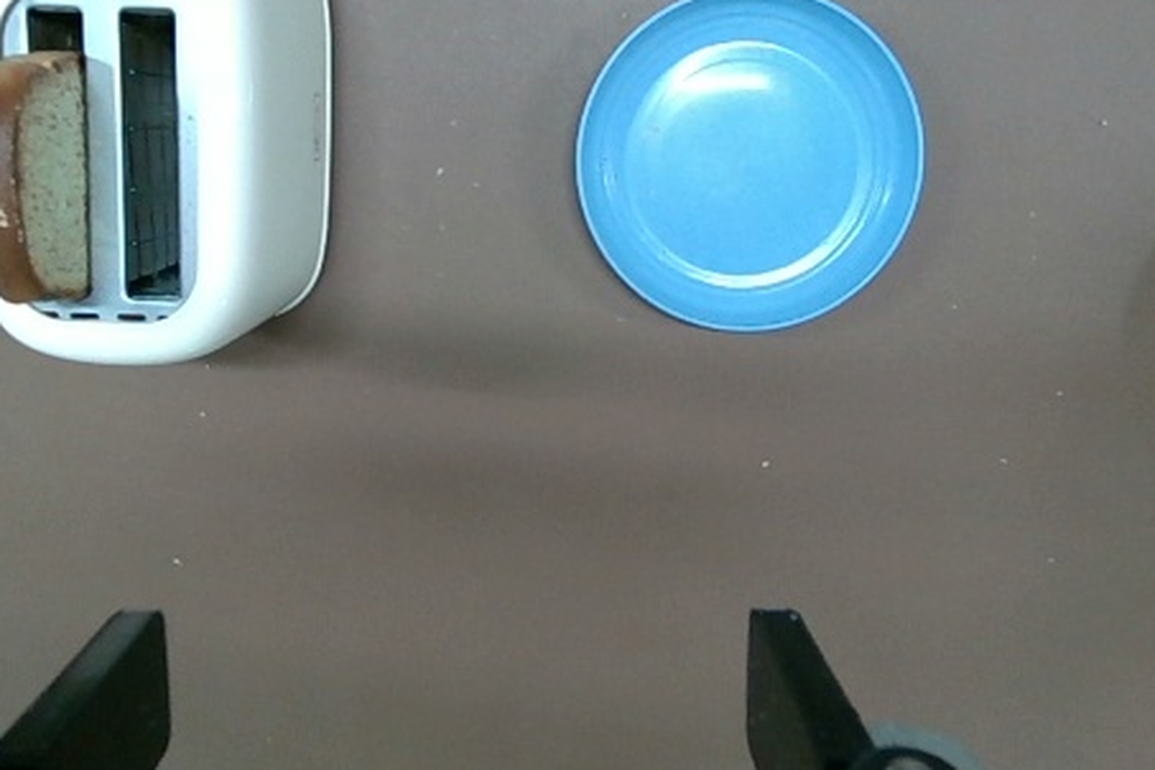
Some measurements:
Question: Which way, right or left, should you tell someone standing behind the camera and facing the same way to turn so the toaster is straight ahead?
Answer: Left

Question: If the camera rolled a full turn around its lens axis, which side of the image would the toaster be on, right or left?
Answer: Left

